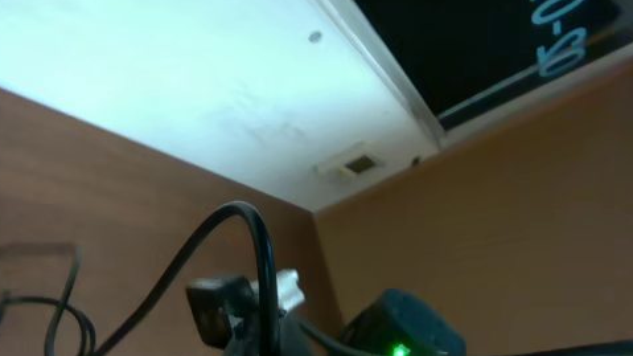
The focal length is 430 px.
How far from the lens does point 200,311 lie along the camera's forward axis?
0.27 meters

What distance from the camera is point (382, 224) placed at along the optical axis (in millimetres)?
1078

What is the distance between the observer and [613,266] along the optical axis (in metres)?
0.82

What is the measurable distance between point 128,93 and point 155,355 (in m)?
0.36

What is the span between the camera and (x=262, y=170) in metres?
0.89

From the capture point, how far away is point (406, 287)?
3.293 feet

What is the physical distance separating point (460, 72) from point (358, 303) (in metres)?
0.57

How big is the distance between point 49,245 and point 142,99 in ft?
0.79

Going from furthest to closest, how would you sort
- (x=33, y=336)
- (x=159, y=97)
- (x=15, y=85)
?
(x=159, y=97) > (x=15, y=85) > (x=33, y=336)

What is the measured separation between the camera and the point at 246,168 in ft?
2.86

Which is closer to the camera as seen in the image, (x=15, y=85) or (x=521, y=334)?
(x=15, y=85)

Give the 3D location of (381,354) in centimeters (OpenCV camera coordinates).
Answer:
(4.0, 11.1, 27.1)

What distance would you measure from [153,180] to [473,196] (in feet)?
2.25

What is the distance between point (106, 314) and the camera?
1.638ft

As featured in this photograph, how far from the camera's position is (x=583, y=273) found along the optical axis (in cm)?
84.2

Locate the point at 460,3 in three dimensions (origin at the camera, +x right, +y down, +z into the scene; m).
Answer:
(0.221, -0.270, 0.691)

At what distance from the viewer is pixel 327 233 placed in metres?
1.15

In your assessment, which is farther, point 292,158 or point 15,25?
point 292,158

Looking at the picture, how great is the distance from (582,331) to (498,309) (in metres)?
0.14

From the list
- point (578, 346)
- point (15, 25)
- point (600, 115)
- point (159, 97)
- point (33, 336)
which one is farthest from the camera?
point (600, 115)

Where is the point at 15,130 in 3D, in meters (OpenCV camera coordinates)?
(-0.373, -0.059, 0.498)

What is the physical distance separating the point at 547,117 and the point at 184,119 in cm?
75.2

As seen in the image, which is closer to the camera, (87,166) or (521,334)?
(87,166)
